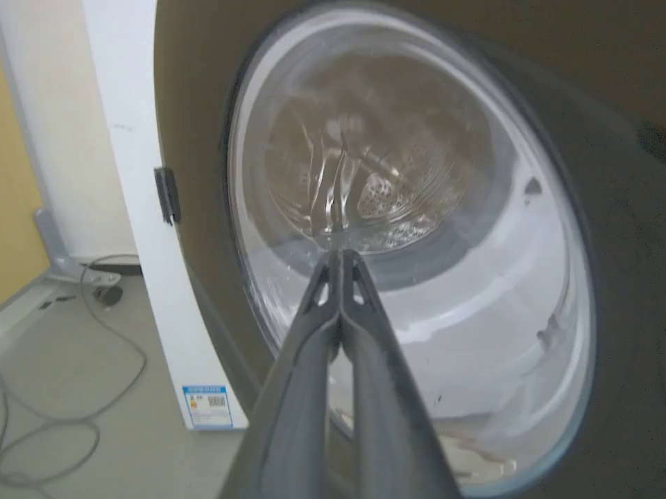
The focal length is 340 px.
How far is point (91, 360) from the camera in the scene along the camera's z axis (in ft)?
2.609

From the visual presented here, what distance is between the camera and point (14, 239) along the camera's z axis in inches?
33.77

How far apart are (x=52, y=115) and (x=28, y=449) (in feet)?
2.453

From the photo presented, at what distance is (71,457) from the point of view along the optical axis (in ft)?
1.965

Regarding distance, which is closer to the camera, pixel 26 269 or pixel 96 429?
pixel 96 429

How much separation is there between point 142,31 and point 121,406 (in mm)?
687

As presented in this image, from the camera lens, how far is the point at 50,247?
953 millimetres

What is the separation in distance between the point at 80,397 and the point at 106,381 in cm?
5.2

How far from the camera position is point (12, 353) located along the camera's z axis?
81.3 cm

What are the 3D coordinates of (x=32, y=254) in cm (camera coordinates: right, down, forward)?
(-80.2, 1.4, 91.1)

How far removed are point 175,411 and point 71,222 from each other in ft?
2.180

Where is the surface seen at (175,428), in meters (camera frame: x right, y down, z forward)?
(-0.296, 0.338, 0.648)

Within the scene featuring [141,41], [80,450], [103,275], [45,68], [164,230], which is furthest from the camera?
[103,275]

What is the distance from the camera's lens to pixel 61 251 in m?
0.984

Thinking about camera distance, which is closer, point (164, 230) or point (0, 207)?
point (164, 230)

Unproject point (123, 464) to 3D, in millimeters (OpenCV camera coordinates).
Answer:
(-361, 371, 590)

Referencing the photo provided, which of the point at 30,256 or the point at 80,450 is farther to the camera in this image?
the point at 30,256

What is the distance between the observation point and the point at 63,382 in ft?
2.426

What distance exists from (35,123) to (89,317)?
1.698ft

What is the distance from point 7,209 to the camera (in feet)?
2.725

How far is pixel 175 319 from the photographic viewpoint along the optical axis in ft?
1.606

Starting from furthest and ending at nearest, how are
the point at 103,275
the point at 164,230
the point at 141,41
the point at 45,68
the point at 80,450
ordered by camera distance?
the point at 103,275
the point at 45,68
the point at 80,450
the point at 164,230
the point at 141,41

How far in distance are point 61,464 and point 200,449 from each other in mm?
236
